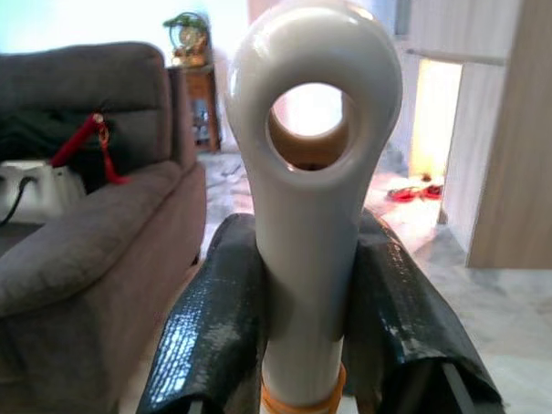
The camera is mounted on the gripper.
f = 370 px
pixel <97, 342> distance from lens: 0.837 metres.
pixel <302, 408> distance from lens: 0.095 metres.
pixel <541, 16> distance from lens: 1.148 metres.
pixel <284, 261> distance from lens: 0.070 metres.
